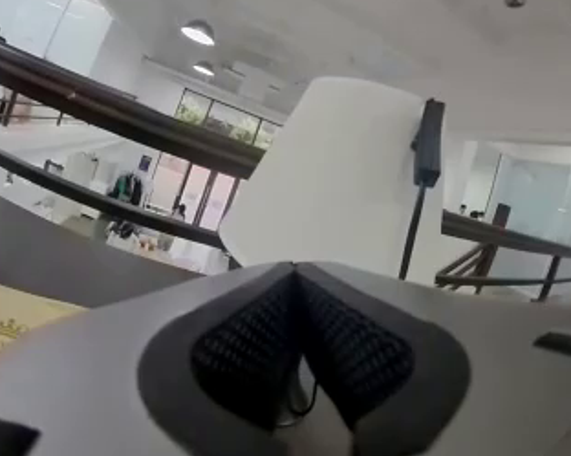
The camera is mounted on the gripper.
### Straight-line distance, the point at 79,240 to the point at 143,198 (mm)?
6761

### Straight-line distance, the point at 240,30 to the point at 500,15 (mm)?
4188

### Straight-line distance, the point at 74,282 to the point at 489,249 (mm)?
3788

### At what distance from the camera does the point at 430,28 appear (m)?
2.844

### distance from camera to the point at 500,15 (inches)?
83.1

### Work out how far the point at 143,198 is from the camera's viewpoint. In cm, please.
638.5

